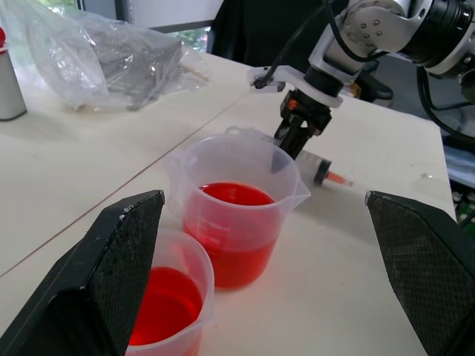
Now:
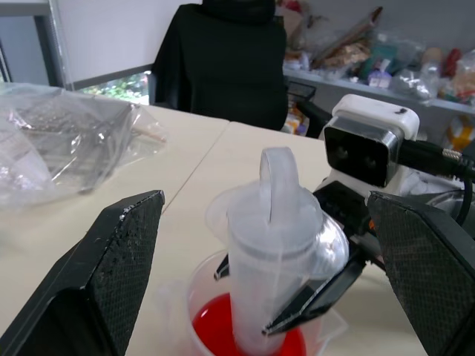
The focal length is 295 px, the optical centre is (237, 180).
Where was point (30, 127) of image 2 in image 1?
[94, 44]
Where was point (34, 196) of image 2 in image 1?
[90, 96]
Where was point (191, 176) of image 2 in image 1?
[225, 111]
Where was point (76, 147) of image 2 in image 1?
[128, 65]
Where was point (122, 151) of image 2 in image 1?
[168, 82]
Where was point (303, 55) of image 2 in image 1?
hidden
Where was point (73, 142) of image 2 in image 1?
[126, 60]
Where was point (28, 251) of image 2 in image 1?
[82, 140]
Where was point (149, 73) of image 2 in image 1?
[209, 29]
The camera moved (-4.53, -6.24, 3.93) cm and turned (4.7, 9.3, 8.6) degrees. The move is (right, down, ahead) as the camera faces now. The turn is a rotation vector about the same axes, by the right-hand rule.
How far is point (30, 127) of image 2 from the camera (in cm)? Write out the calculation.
Same point in image 1: (94, 44)
Lens distortion: too large to triangulate
Estimated depth ≈ 35.6 cm
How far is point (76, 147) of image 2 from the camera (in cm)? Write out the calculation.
Same point in image 1: (128, 65)
Lens distortion: small
Without the rotation = (128, 65) rotated by (-4.7, -9.3, -8.6) degrees = (58, 106)
Shift in y = 106 - 147 = -41 px
Pixels from centre = 106 - 180 = -74 px
Depth = (focal length * move down - pixels from centre * move ahead) / shift = (295 * (-6.24) - (-74) * 3.93) / (-41) = (-1840.8 - (-290.82)) / (-41) = -1549.98 / (-41) = 37.8 cm
